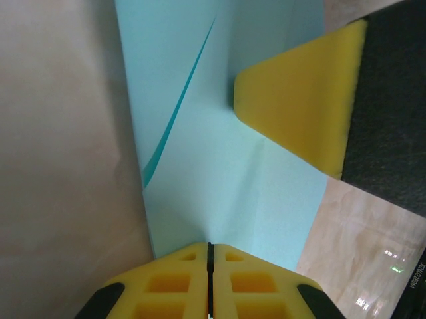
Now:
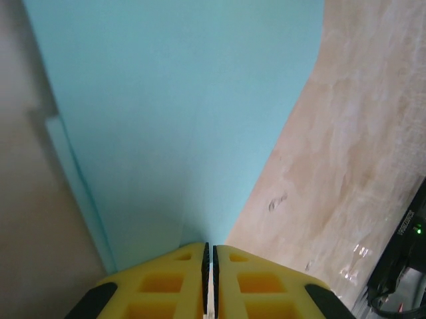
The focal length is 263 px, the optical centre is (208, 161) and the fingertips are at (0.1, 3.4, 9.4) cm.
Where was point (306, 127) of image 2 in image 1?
[320, 237]
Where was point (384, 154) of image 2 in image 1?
[390, 227]
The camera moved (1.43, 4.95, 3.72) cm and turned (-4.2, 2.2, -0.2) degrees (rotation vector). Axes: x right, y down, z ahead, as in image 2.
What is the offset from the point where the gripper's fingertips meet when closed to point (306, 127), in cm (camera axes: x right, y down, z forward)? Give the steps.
Same point in image 1: (320, 237)
Lens distortion: small
Corrected for the turn = (320, 237) rotated by (4.2, -2.2, 0.2) degrees = (306, 216)
Shift in y = 216 - 127 = 89 px
Pixels from centre = 216 - 161 = 55 px
Depth = (focal length * move down - pixels from centre * move ahead) / shift = (263 * 4.95 - 55 * 3.72) / 89 = (1301.85 - 204.6) / 89 = 1097.25 / 89 = 12.3 cm
Right of the camera = (x - centre x) * depth / focal length = (306 - 208) * 12.3 / 263 = 4.6 cm
Down from the camera = (y - centre y) * depth / focal length = (127 - 161) * 12.3 / 263 = -1.6 cm
From the fingertips = (right, down, depth) - fingertips = (4.6, -1.6, 12.3) - (0.1, 3.4, 9.4) = (4.5, -5.0, 2.9) cm
Would closing now pinch that exact spot? no
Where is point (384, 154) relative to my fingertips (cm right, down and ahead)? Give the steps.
Same point in image 1: (390, 227)
Lens distortion: small
Corrected for the turn = (390, 227) rotated by (4.2, -2.2, 0.2) degrees = (373, 206)
Shift in y = 206 - 154 = 52 px
Pixels from centre = 206 - 161 = 45 px
Depth = (focal length * move down - pixels from centre * move ahead) / shift = (263 * 4.95 - 45 * 3.72) / 52 = (1301.85 - 167.4) / 52 = 1134.45 / 52 = 21.8 cm
Right of the camera: about 14.8 cm
Down from the camera: about -0.6 cm
From the fingertips = (right, down, depth) - fingertips = (14.8, -0.6, 21.8) - (0.1, 3.4, 9.4) = (14.7, -4.0, 12.4) cm
Would closing now pinch that exact spot? no
